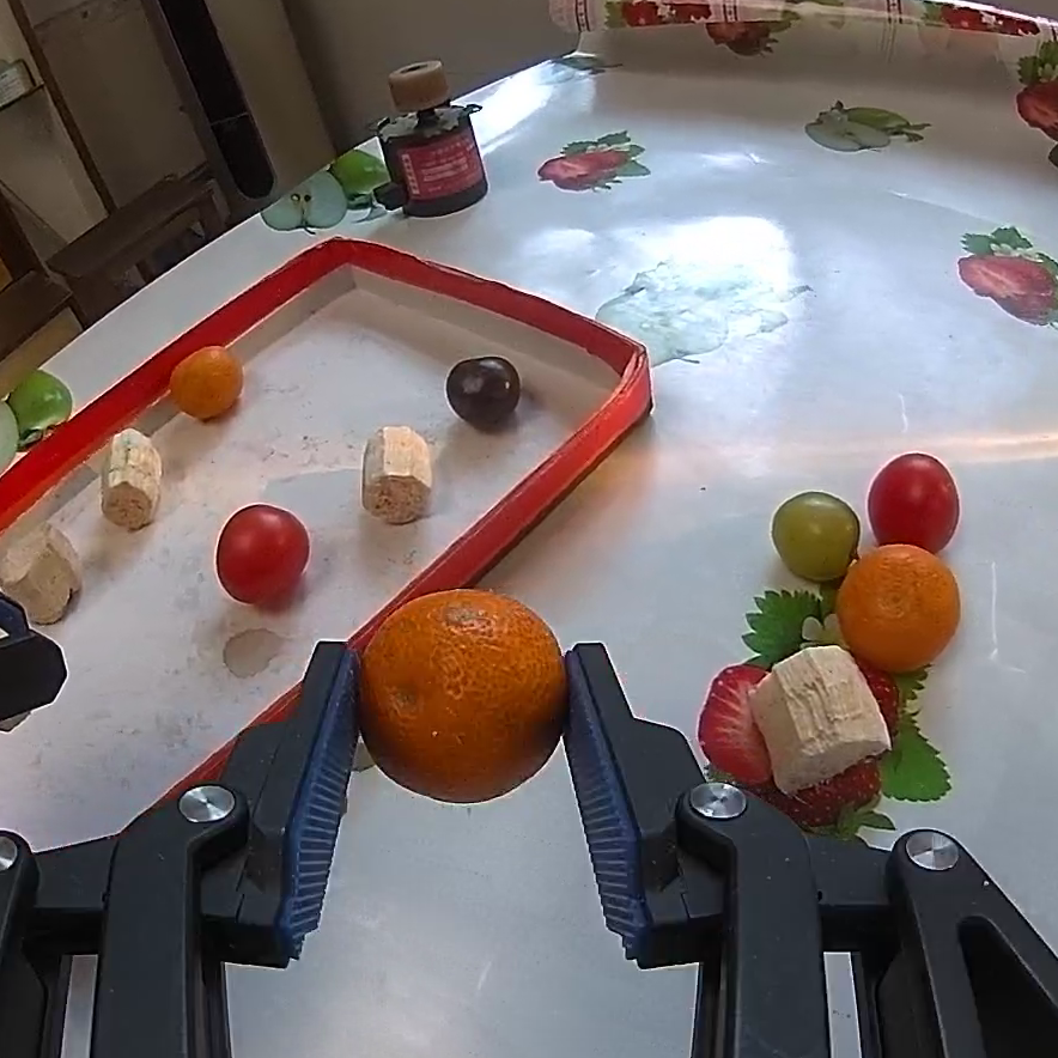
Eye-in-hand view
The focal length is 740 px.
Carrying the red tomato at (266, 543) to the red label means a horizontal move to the right in the frame.
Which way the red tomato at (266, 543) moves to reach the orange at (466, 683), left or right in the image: right.
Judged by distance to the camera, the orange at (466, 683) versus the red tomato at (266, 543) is closer.
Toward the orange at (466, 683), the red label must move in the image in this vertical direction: down.
